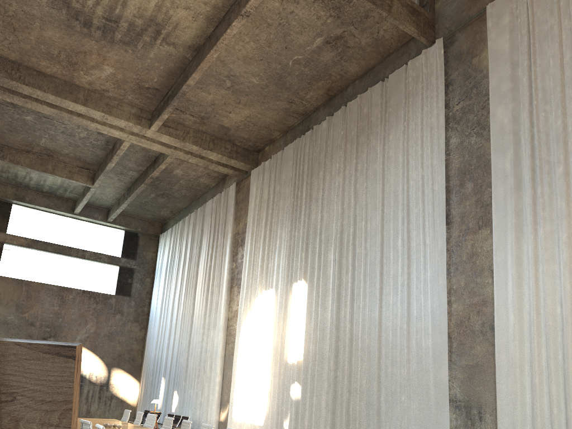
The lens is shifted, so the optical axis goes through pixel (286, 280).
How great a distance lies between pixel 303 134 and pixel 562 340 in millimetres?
9412

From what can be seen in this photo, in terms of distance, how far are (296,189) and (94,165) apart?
28.8 ft

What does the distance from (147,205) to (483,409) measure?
1740 cm

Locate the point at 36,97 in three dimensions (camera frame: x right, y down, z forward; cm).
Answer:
(-662, -485, 1299)

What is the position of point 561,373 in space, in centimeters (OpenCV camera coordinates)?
(372, 126, 665)

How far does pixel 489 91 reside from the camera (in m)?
8.73

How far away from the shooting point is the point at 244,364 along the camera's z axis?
13976 mm

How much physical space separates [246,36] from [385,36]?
10.1ft

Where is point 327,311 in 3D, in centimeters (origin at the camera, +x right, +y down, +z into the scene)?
(95, 71, 1122)

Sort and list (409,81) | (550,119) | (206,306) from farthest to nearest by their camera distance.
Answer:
(206,306) → (409,81) → (550,119)

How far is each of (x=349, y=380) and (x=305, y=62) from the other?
750 cm

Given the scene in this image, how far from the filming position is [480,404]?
7.72 meters

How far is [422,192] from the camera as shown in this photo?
9.39m

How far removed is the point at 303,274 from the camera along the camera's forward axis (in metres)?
12.2

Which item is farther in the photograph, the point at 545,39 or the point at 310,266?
the point at 310,266

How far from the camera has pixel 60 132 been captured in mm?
15757

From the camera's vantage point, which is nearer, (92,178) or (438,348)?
(438,348)

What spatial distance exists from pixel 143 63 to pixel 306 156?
15.4 ft

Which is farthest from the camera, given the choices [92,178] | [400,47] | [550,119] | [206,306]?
[92,178]

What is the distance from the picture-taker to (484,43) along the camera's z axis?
9033 mm

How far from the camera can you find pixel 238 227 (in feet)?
54.0

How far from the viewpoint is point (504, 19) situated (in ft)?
28.0

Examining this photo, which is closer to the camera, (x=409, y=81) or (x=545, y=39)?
(x=545, y=39)
